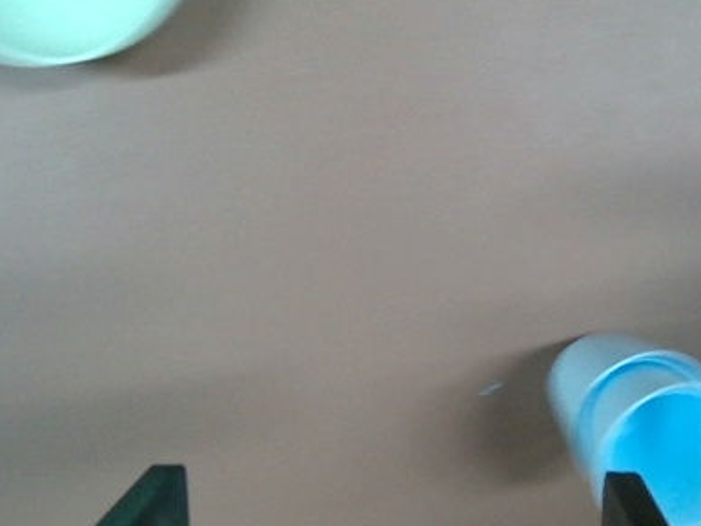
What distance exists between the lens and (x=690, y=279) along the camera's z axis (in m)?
0.423

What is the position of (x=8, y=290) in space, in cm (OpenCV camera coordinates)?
(-19.3, 1.5, 42.8)

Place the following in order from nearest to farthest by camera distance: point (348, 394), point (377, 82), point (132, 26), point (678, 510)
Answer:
1. point (678, 510)
2. point (132, 26)
3. point (377, 82)
4. point (348, 394)

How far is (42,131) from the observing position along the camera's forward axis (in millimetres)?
414

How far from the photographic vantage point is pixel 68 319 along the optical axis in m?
0.430

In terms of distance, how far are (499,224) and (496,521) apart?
19.1 centimetres

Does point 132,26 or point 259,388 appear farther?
point 259,388

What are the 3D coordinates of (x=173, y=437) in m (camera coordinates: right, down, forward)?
(-0.104, 0.104, 0.441)

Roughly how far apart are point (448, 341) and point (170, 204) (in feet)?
0.597

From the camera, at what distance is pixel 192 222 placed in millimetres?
421

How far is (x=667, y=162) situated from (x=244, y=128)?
0.255m

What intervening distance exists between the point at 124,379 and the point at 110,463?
5.3 cm

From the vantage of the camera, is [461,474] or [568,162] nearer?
[568,162]

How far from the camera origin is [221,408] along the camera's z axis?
0.438m

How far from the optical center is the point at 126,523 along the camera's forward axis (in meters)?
0.133

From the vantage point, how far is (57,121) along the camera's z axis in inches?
16.24

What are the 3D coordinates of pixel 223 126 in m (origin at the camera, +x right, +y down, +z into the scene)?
(-0.071, -0.078, 0.411)

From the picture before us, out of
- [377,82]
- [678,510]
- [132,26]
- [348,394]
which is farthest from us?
[348,394]

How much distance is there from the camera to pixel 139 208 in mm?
420

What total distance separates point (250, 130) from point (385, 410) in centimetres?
18.6

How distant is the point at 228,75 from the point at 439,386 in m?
0.222

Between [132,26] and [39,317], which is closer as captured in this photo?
[132,26]

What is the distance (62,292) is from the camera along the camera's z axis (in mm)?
428
